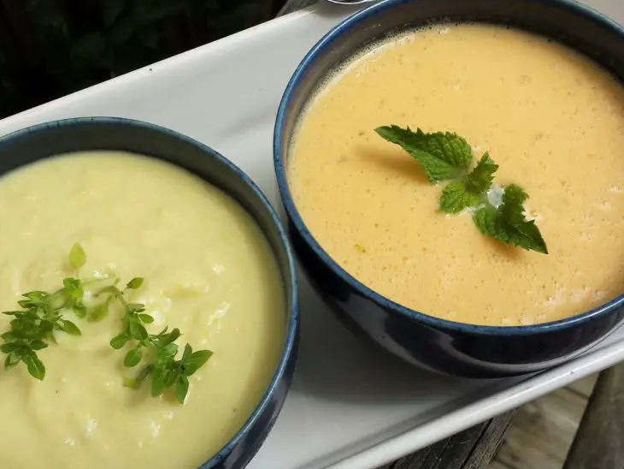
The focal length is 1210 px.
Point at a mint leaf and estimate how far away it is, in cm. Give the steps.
Position in the image: (432, 151)
Edges: (377, 127), (468, 165)
Size in pixels = sqrt((468 - 377)**2 + (165 - 127)**2) = 99 px
Real size ~ 2.9 cm
Distance = focal length * real size / size in pixels = 1210 * 2.9 / 99 = 35.4 cm
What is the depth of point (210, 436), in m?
0.327
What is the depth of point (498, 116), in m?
0.375
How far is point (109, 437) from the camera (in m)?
0.324
